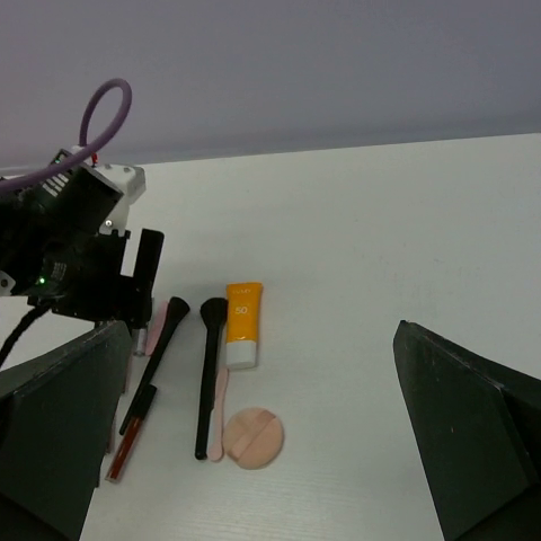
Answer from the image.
Operator: Find the left/right offset of the pink round compact relative to the tips of the gripper. Roughly is fine.
Robot: left by 5 mm
Operator: Find the left/right offset of the tube relative to the tips of the gripper. Roughly is fine.
Robot: left by 19 mm
Operator: With 100 mm more along my pointing direction, would I still be short of the tube?
Robot: yes
